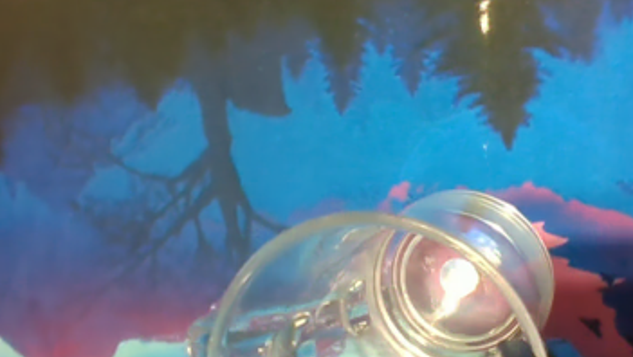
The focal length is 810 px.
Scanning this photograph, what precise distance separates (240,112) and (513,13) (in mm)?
154

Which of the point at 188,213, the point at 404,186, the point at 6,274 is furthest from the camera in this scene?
the point at 6,274

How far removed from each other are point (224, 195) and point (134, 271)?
69 millimetres

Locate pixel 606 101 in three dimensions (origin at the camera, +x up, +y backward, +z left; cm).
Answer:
(3.9, -40.0, -14.6)

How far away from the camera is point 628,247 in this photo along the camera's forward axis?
0.404 m

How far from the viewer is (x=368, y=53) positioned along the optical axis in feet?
1.403

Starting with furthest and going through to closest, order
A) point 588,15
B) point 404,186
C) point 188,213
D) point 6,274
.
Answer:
point 6,274
point 188,213
point 404,186
point 588,15

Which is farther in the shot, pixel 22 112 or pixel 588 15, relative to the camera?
pixel 22 112

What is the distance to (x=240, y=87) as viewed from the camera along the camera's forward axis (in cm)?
44.6

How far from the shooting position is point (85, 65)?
1.531ft

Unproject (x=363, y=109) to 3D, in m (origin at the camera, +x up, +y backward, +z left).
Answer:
(0.037, -0.431, -0.025)

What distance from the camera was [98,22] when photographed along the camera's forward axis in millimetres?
462

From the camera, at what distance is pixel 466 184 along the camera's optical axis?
1.385 feet

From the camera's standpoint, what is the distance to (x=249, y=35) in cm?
44.2

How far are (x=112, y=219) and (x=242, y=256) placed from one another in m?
0.078

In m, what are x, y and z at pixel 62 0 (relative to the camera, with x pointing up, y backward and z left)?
(0.098, -0.466, 0.139)

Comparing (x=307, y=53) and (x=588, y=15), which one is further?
(x=307, y=53)

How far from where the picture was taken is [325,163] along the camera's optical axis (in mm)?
439

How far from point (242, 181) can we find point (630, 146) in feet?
0.675

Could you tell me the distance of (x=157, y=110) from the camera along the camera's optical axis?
0.459 metres

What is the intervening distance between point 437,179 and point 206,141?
12.8 cm

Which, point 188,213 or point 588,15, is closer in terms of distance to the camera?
point 588,15

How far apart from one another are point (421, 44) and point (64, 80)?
20.1 centimetres
